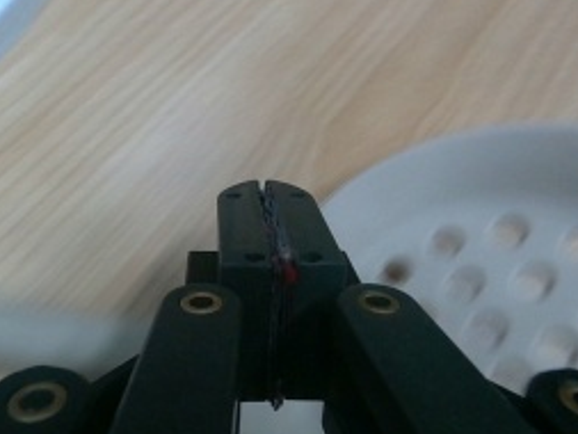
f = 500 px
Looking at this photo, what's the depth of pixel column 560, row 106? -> Somewhere near 17.8 cm.
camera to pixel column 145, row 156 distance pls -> Maybe 14.3 cm.
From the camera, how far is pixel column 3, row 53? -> I'd say 14.8 cm.
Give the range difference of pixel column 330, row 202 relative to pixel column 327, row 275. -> Looks like 6.7 cm.
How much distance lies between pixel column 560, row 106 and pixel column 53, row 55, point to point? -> Approximately 16.9 cm.
